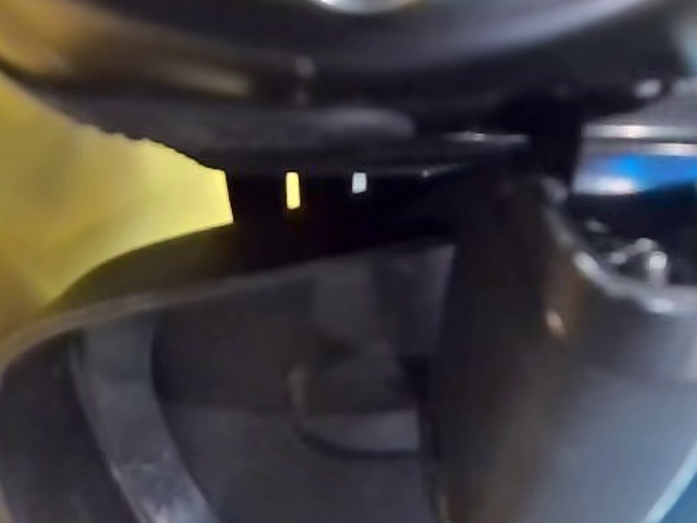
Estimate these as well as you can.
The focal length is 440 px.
Need depth of the point at column 39, row 430 from the camera. Reply in plain English. -> I'd estimate 11.2 centimetres.
is the held housing at pixel column 33, row 384 nearer to camera compared to the point at column 238, row 502
Answer yes or no. -> Yes
Depth of the point at column 165, row 443 from the viewer? Reply in plain English. -> 13.6 centimetres, roughly.
Is the point at column 190, row 372 at a shallower depth than the point at column 305, row 69? Answer yes or no. -> No
how far the point at column 133, row 489 from the held housing at pixel column 33, row 384
Reply in plain English. -> 4.6 centimetres
Quick sanity check: the point at column 133, row 489 more than 30 centimetres out from the camera? Answer yes or no. -> No
Give me the range from the camera to the point at column 480, row 416. Reply in plain English. -> 6.7 centimetres or so.
